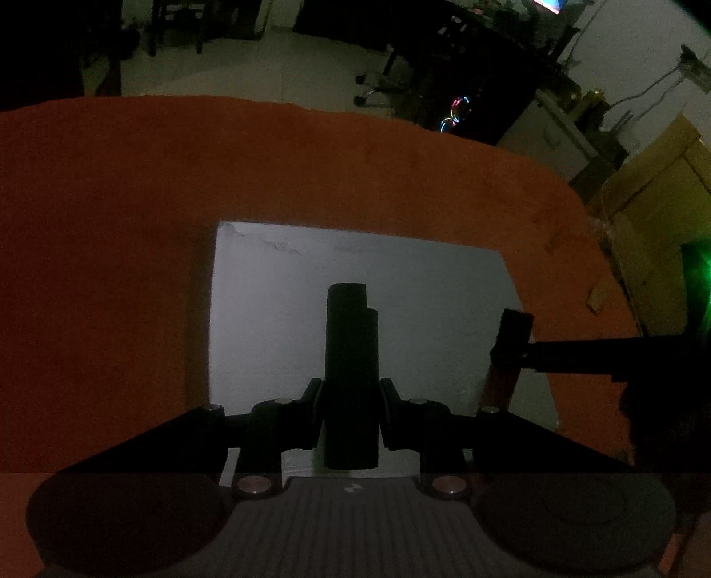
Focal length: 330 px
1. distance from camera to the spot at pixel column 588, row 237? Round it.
0.66 meters
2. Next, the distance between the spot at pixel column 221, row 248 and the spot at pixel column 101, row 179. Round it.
0.22 meters
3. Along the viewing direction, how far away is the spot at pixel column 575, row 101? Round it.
0.74 meters
